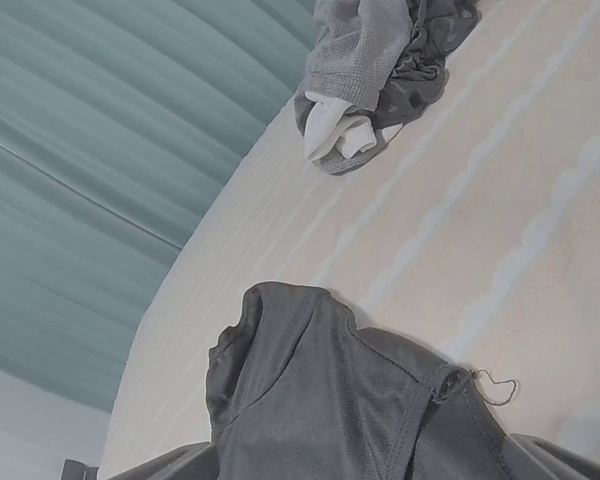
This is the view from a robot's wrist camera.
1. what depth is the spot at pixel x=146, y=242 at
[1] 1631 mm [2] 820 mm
1
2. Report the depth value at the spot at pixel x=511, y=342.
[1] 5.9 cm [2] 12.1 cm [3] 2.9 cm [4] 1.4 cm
2
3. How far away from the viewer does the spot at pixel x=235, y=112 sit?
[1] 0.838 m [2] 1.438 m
2
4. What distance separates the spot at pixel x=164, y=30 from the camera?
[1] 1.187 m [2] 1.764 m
1
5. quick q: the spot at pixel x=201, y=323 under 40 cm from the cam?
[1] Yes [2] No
2
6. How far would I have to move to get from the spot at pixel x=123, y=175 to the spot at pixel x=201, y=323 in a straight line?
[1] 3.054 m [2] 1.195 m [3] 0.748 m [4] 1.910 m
2
